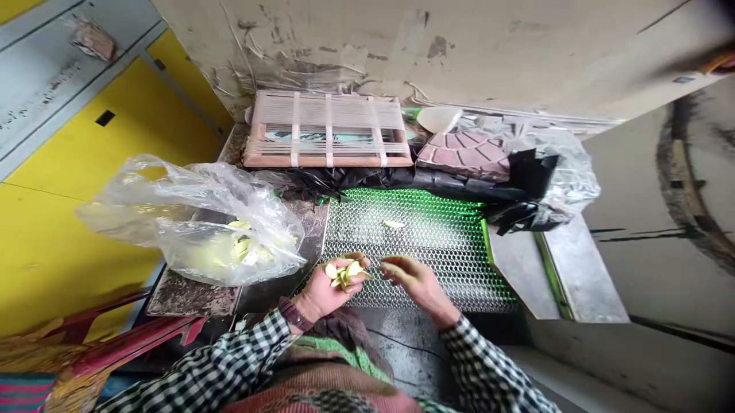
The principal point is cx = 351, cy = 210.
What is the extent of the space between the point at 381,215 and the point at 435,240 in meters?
0.17

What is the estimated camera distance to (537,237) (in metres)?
0.49

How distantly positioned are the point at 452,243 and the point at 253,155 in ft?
1.76

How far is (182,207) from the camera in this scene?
1.251 feet

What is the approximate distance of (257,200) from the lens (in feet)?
1.12

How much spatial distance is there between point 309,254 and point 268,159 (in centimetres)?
27.7

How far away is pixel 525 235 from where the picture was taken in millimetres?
493

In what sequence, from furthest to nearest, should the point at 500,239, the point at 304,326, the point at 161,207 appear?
the point at 500,239 → the point at 161,207 → the point at 304,326

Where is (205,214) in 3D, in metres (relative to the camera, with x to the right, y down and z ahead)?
(-0.331, 0.012, 0.409)

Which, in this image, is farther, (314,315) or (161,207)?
(161,207)

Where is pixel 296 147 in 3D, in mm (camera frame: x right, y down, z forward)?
(-100, -148, 320)

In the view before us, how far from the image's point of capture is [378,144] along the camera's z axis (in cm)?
34.9

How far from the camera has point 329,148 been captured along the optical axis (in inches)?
12.88

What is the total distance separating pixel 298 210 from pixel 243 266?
0.20 metres

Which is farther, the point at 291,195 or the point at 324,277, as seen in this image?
the point at 291,195

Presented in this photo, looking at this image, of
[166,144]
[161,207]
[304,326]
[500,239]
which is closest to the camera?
[304,326]

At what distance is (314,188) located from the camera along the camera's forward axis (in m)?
0.37

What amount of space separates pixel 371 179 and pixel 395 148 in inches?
3.45

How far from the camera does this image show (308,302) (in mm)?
281

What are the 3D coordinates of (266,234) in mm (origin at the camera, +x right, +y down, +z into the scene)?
(-151, 55, 320)

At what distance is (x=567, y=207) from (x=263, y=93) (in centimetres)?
71.0

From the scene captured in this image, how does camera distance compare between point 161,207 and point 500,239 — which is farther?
point 500,239

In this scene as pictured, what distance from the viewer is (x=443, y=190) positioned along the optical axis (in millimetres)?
386
